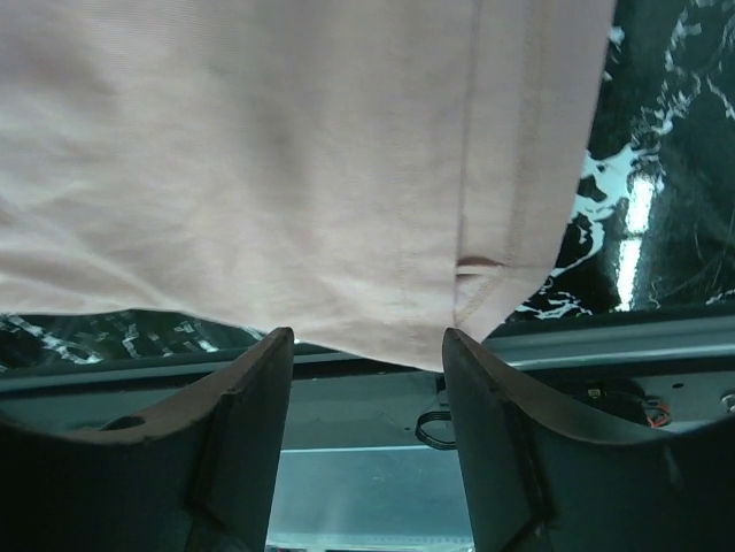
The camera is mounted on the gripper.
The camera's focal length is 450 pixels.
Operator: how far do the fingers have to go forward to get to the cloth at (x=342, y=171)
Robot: 77 millimetres ahead.
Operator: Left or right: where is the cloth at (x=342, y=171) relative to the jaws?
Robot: Hmm, left.
